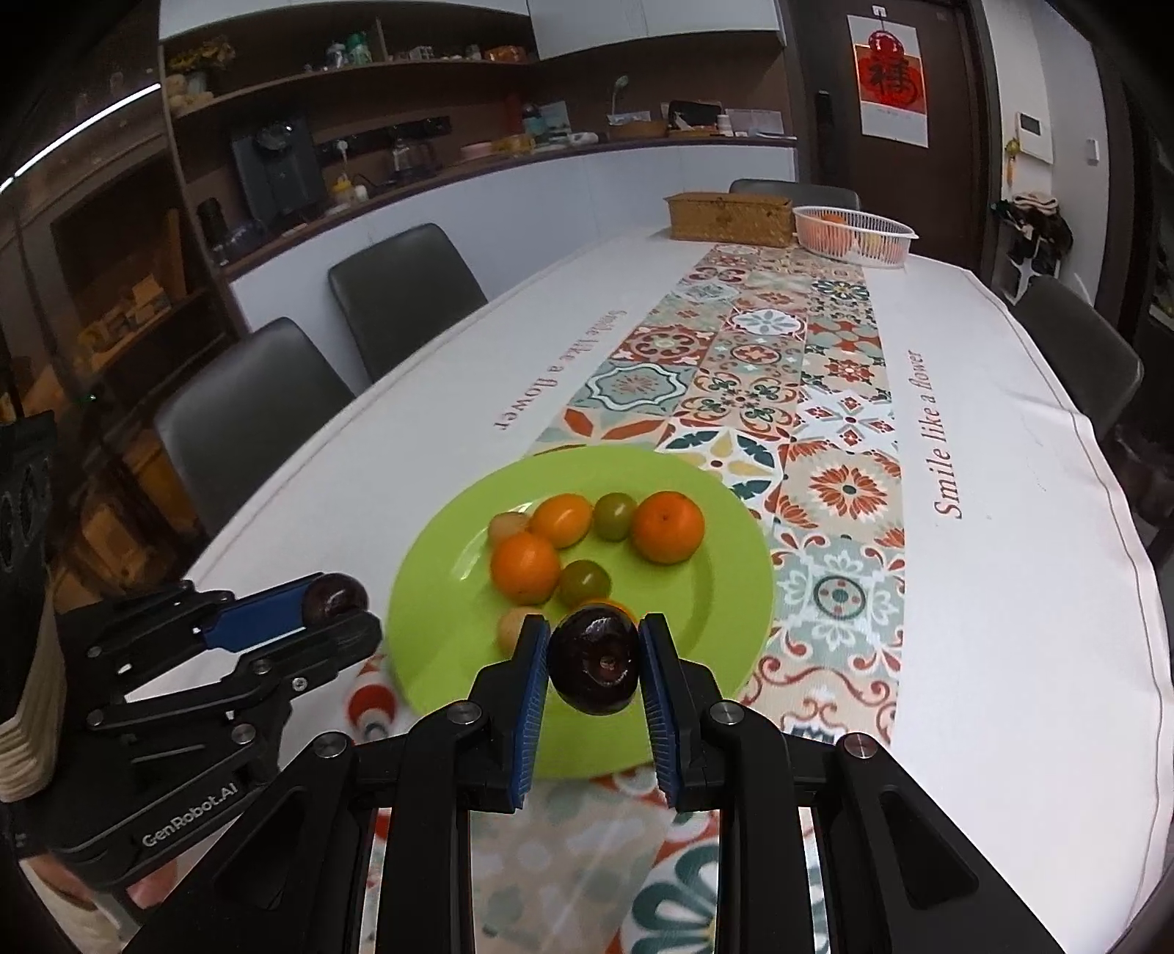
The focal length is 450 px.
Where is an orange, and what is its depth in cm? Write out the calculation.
Pixel: (666, 525)
Edge pixels: (643, 555), (690, 500)
Apparent size = √((690 - 643)² + (555 - 500)²) = 72 px
Real size ≈ 4.0 cm
Depth = focal length × real size / apparent size = 450 × 4.0 / 72 = 25.0 cm
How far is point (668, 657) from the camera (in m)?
0.10
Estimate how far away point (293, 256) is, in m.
0.73
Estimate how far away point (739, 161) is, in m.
1.32
